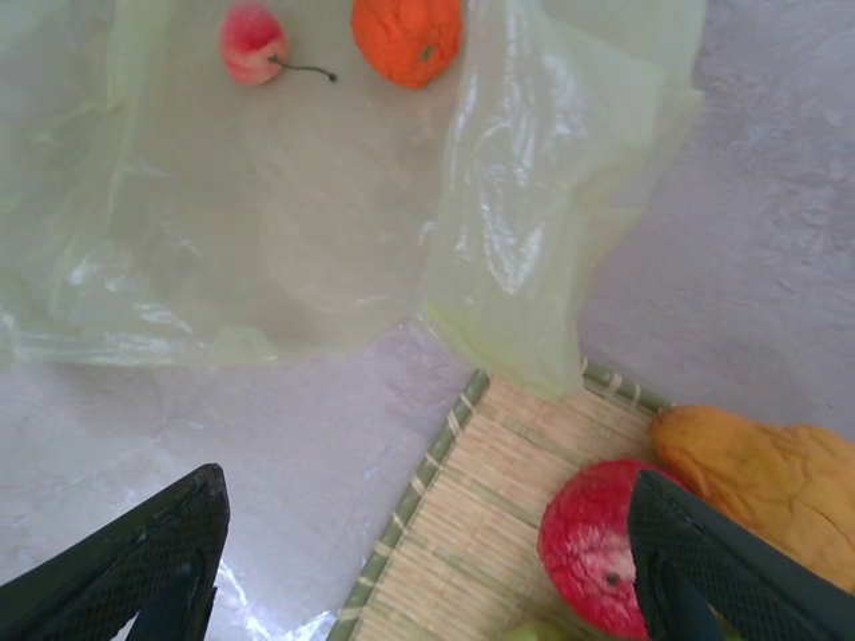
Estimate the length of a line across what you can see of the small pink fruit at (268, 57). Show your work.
Actual size ≈ 3.4 cm
Endpoints: (243, 83), (286, 40)
Apparent size = √((286 - 243)² + (83 - 40)²) = 61 px
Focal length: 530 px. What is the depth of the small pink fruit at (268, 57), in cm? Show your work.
Depth = focal length × actual size / apparent size = 530 × 3.4 / 61 = 29.5 cm
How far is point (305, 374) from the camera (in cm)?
27.8
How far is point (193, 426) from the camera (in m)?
0.275
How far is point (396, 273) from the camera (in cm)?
28.7
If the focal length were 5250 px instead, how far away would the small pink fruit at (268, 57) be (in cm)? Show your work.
Depth = focal length × actual size / apparent size = 5250 × 3.4 / 61 = 292.6 cm
